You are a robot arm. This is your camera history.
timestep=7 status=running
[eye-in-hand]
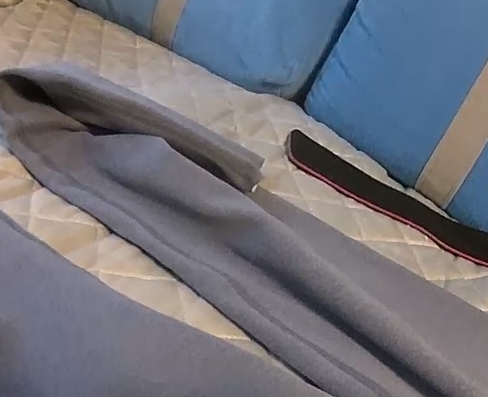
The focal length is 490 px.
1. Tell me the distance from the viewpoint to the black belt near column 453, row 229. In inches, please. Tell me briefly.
About 17.4 inches.
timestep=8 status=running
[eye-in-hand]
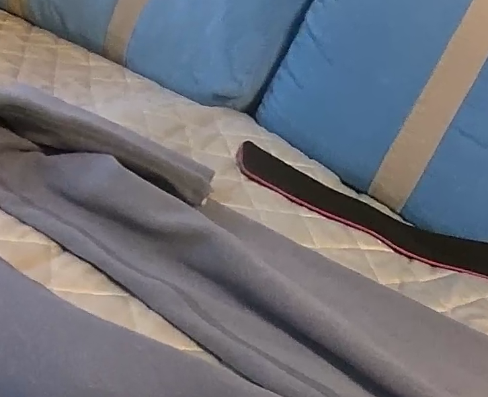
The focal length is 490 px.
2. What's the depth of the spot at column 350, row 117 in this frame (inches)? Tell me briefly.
20.5 inches from the camera.
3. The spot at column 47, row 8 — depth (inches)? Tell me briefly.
It's roughly 24.4 inches from the lens.
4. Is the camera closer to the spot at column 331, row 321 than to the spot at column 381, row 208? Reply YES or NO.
YES
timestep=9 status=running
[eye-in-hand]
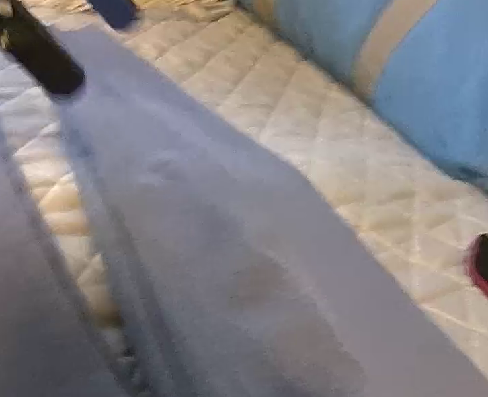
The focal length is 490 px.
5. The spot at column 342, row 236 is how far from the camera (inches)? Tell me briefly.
The spot at column 342, row 236 sits about 11.3 inches away.
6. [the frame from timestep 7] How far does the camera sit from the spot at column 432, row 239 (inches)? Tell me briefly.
About 17.0 inches.
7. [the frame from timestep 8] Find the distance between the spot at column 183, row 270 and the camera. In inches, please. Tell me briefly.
Maybe 11.5 inches.
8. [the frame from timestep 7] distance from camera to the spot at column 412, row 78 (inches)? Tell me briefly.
19.5 inches from the camera.
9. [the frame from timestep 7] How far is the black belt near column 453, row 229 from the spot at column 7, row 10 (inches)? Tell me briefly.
About 23.2 inches, straight-line.
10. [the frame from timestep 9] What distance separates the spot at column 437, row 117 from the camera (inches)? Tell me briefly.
The spot at column 437, row 117 sits about 17.6 inches away.
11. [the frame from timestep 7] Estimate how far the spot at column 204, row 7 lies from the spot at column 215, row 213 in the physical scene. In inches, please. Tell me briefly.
Somewhere around 14.5 inches.
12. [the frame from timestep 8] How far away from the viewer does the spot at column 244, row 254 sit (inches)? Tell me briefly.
Around 11.4 inches.
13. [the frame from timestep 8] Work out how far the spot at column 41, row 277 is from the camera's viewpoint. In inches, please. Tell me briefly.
It's 10.3 inches away.
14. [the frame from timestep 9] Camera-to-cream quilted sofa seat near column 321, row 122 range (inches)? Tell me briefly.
Its depth is about 17.7 inches.
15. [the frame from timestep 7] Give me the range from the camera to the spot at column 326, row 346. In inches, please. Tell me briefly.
Around 9.7 inches.
